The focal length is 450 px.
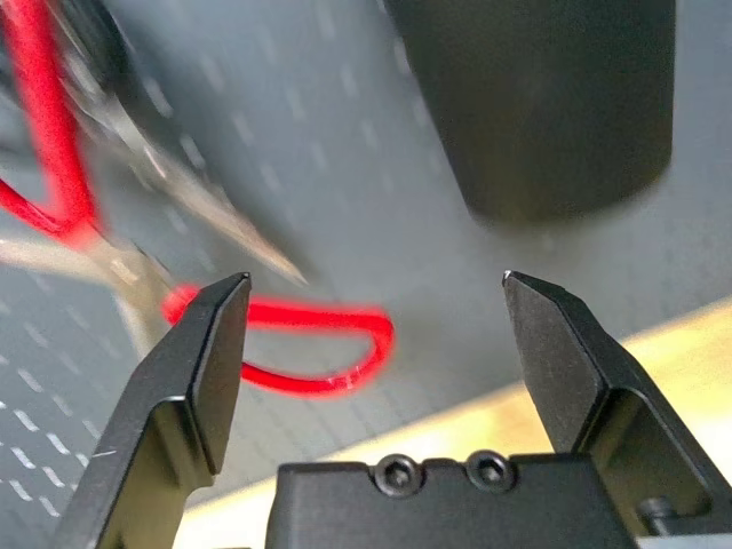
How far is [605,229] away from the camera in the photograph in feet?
0.829

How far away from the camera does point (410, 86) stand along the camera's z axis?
203 millimetres

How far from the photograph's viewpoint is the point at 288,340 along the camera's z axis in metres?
0.266
